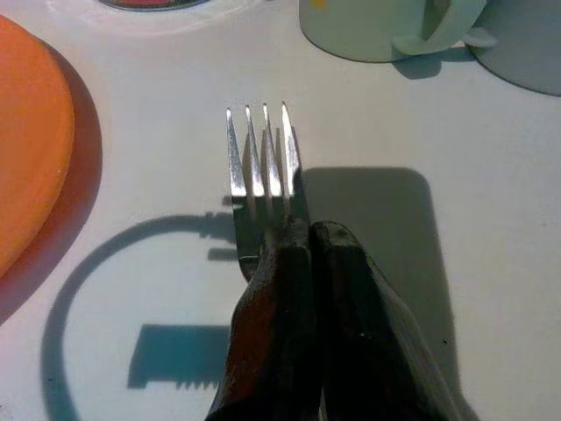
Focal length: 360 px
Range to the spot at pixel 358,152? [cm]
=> 14.0 cm
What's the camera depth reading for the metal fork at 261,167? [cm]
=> 13.5 cm
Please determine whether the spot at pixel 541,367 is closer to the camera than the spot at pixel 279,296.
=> no
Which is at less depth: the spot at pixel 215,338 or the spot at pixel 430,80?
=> the spot at pixel 215,338
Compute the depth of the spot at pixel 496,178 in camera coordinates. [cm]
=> 13.2 cm
